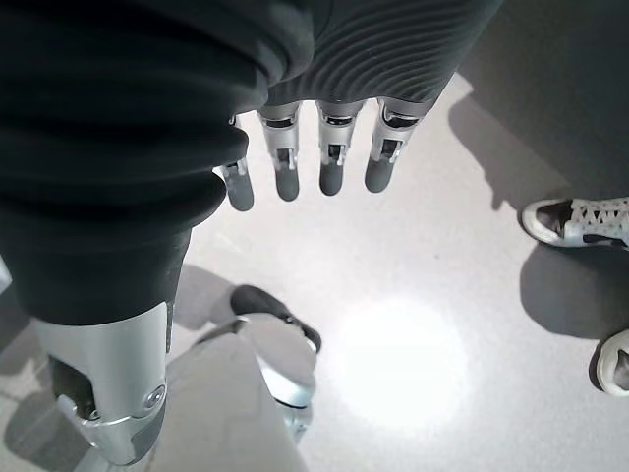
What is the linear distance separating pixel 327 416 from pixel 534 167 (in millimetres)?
686

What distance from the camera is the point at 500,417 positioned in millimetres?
592

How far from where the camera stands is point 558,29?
28.23 inches

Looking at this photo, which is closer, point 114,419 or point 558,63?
point 114,419

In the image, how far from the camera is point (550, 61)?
27.73 inches

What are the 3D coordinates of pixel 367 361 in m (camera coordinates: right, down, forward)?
(0.114, 0.244, 0.603)

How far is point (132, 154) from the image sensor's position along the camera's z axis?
0.048 m

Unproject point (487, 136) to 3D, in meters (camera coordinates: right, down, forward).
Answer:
(0.398, -0.229, 0.674)

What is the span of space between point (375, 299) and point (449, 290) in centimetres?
15.4

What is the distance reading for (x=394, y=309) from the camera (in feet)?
2.024

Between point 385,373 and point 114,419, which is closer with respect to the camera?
point 114,419

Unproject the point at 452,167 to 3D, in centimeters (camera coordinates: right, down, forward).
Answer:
(31.3, -15.6, 66.2)

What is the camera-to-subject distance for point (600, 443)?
0.590 meters

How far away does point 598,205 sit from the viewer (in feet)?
1.778

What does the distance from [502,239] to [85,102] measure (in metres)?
0.744

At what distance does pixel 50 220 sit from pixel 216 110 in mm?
33

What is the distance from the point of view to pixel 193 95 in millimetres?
51

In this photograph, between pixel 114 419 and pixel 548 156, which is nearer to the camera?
pixel 114 419

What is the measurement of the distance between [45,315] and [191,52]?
5.7 cm

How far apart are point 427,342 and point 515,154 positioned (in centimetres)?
45.6

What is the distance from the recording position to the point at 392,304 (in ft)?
2.028
